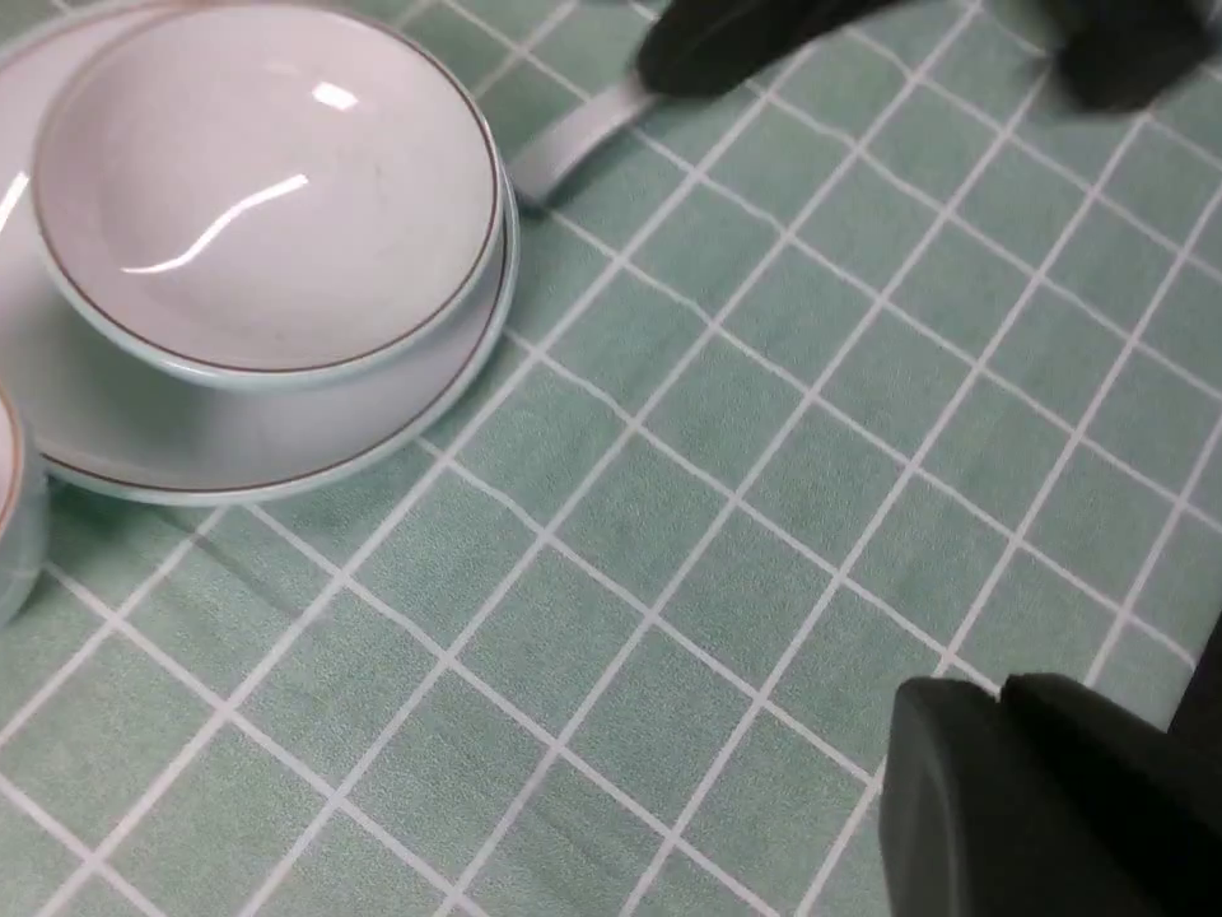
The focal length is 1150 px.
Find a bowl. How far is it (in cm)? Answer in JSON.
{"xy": [273, 199], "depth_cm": 36.7}
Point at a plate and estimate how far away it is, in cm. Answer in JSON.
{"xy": [154, 437], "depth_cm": 32.7}
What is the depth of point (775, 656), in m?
0.342
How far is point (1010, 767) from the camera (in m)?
0.097
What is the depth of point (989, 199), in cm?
42.1
